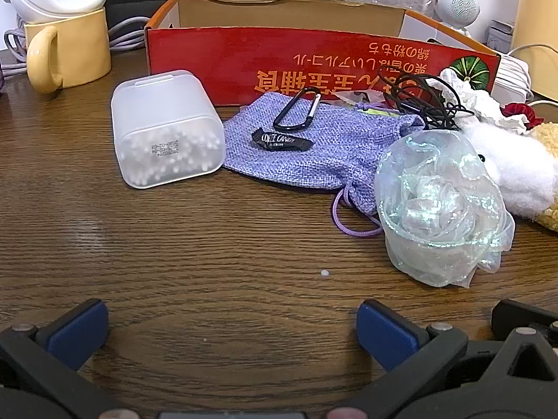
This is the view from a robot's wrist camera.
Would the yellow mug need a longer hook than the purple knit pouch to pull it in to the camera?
yes
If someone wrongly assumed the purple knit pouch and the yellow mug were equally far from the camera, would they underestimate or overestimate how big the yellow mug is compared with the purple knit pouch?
underestimate
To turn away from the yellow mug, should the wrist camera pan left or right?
right
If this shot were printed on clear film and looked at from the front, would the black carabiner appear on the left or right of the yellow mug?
right
